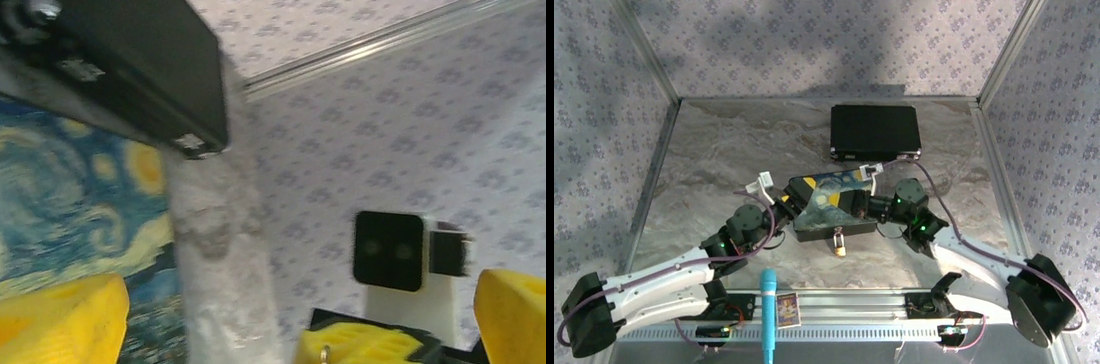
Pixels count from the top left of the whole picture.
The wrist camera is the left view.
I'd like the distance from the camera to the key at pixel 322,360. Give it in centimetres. approx. 13.2 cm
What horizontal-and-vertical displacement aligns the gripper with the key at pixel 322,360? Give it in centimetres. 0.9 cm right and 5.1 cm down
